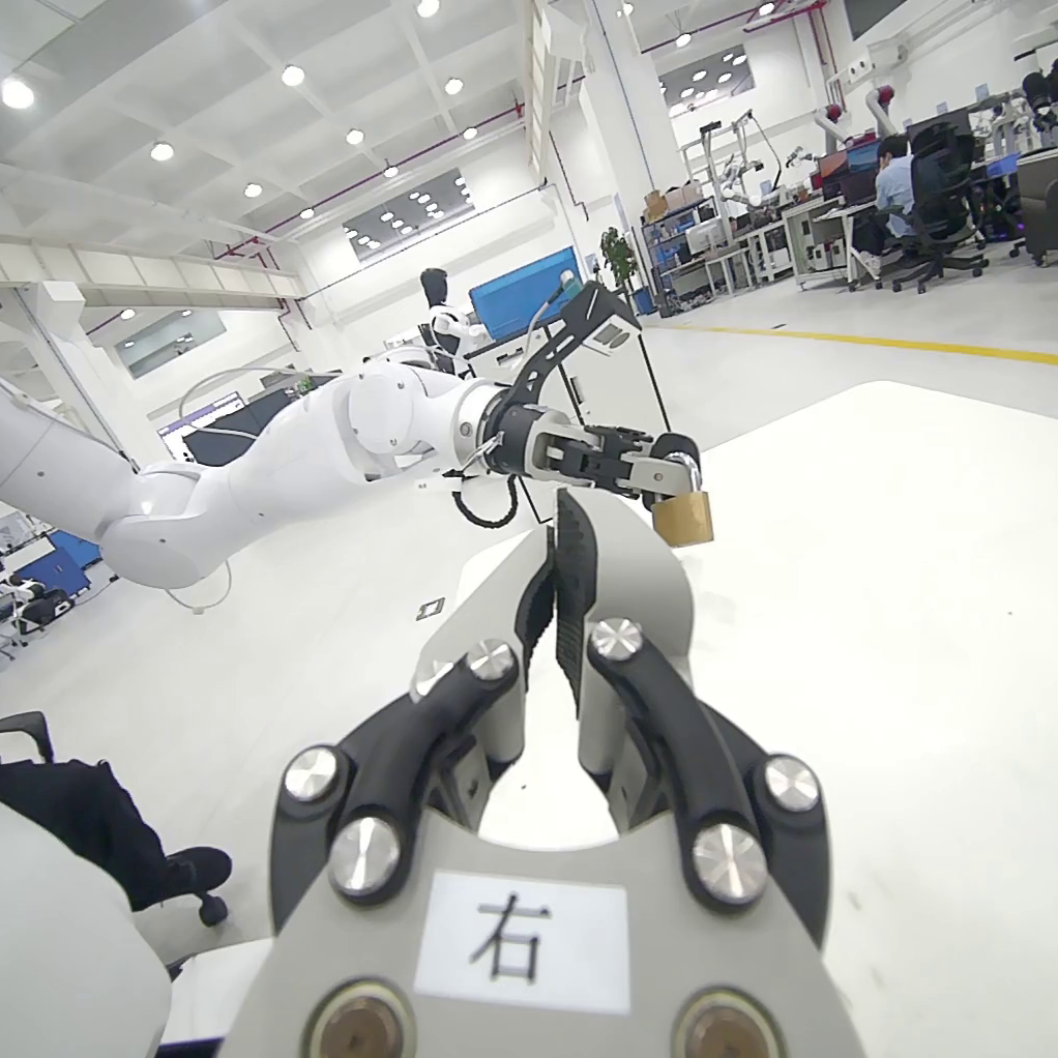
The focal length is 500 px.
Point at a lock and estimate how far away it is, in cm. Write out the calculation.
Location: (681, 522)
Endpoints: (657, 502), (707, 495)
Size in pixels = sqrt((707 - 657)^2 + (502 - 495)^2) = 50 px
True size: about 3.2 cm
Depth = focal length * true size / size in pixels = 500 * 3.2 / 50 = 32.0 cm
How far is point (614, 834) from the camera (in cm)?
26.0
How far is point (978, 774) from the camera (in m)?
0.206
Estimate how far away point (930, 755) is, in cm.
22.3
